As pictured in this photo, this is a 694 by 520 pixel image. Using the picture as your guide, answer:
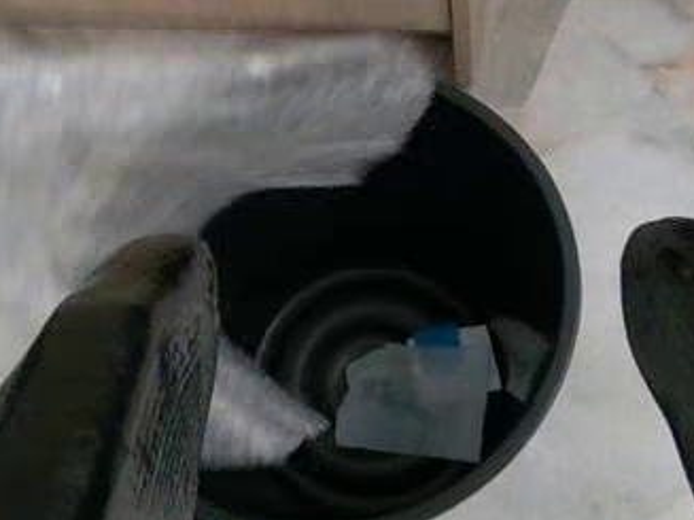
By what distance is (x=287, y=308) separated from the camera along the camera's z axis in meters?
0.76

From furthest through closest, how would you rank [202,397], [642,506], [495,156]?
[642,506] > [495,156] > [202,397]

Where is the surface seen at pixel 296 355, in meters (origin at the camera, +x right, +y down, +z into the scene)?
(-0.045, 0.081, 0.750)

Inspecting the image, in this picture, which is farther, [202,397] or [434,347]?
[434,347]

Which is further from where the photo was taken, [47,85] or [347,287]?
[347,287]

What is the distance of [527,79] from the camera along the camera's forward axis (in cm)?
81.2

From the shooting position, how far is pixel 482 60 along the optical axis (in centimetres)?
82.3

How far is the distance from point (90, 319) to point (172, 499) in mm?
18

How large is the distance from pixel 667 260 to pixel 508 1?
795mm

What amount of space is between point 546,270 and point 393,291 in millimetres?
275

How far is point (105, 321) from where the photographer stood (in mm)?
72

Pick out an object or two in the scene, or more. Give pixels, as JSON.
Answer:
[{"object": "bin", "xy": [501, 276]}]

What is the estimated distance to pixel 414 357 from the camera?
2.365 feet

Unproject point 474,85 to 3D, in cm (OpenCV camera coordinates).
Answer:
(12.0, -16.6, 81.9)

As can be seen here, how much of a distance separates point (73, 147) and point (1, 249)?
3.3 cm

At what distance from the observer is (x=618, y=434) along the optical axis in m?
0.70

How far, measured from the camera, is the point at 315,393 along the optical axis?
0.74 m

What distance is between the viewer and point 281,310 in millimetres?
753
